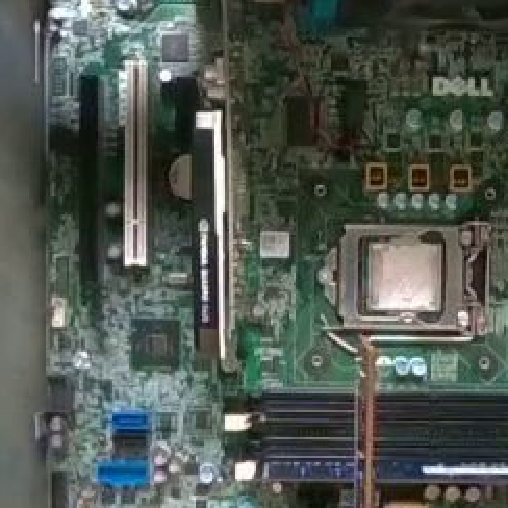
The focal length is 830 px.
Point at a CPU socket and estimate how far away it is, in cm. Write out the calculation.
Position in the image: (413, 282)
Edge pixels: (321, 281), (488, 281)
Apparent size = 488 − 321 = 167 px
Physical size ≈ 7.5 cm
Distance = focal length × physical size / apparent size = 830 × 7.5 / 167 = 37.3 cm
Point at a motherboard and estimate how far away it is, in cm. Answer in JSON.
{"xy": [280, 202], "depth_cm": 36.7}
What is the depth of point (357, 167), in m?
0.366
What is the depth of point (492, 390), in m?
0.373
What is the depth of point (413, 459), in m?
0.361
